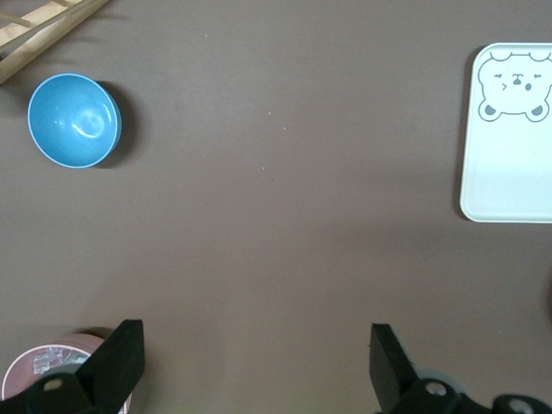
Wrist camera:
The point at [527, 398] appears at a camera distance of 100 mm.
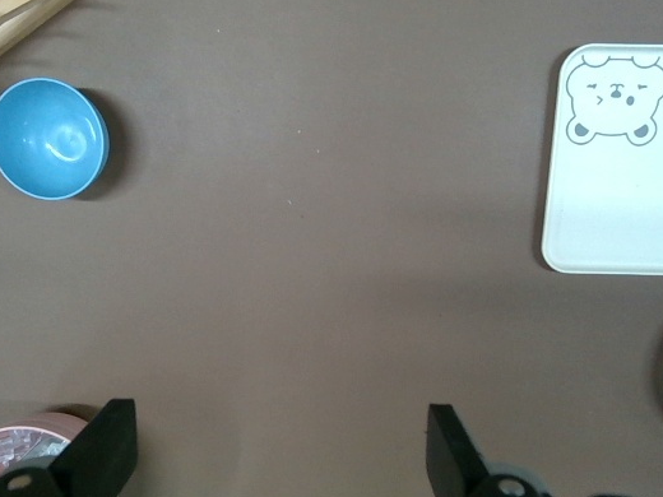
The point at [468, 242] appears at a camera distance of 617 mm.
